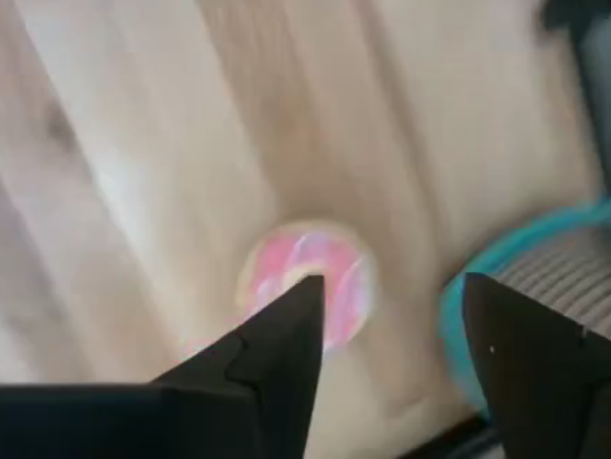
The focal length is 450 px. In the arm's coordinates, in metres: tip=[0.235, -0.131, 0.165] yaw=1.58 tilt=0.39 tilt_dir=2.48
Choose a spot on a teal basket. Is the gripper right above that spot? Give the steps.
Teal basket: at (562, 294)
Going straight down, the gripper lands at: (310, 237)
Error right in the image ≈ 0.154 m
Error up in the image ≈ -0.038 m
Image right, in the arm's axes = (cos(yaw), sin(yaw)) = (cos(1.58), sin(1.58)) = (-0.009, 1.000)
Image up, in the arm's axes = (-sin(yaw), cos(yaw)) = (-1.000, -0.009)
Move = error right × image right + error up × image up = 0.154 × (-0.009, 1.000) + (-0.038) × (-1.000, -0.009) = (0.037, 0.154) m
Target = tip + move = (0.235, -0.131) + (0.037, 0.154) = (0.272, 0.023) m
Distance to move = √(0.037² + 0.154²) = 0.158 m
Lined up (within 0.02 m)? 0.158 ≥ 0.02, so no
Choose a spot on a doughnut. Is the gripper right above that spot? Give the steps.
Doughnut: at (348, 283)
Going straight down, the gripper lands at: (310, 237)
Error right in the image ≈ 0.021 m
Error up in the image ≈ -0.028 m
Image right, in the arm's axes = (cos(yaw), sin(yaw)) = (cos(1.58), sin(1.58)) = (-0.009, 1.000)
Image up, in the arm's axes = (-sin(yaw), cos(yaw)) = (-1.000, -0.009)
Move = error right × image right + error up × image up = 0.021 × (-0.009, 1.000) + (-0.028) × (-1.000, -0.009) = (0.028, 0.021) m
Target = tip + move = (0.235, -0.131) + (0.028, 0.021) = (0.263, -0.110) m
Distance to move = √(0.028² + 0.021²) = 0.035 m
Lined up (within 0.02 m)? 0.035 ≥ 0.02, so no
